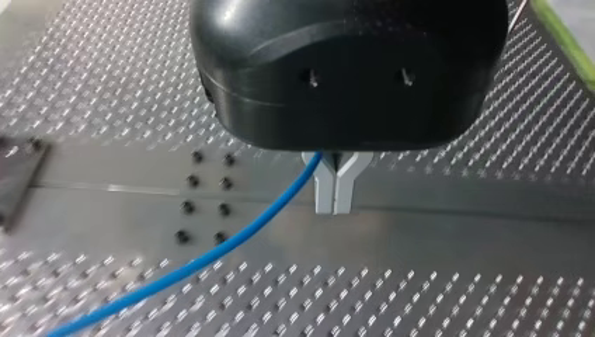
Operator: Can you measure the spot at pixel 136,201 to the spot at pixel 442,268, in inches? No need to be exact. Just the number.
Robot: 11
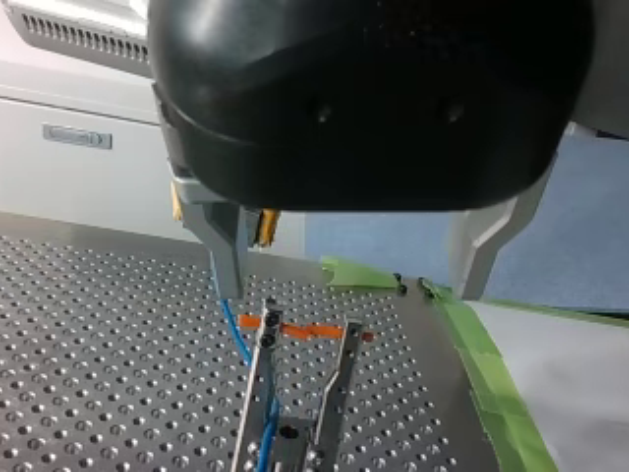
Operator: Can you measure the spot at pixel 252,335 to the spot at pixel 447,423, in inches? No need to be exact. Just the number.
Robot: 7
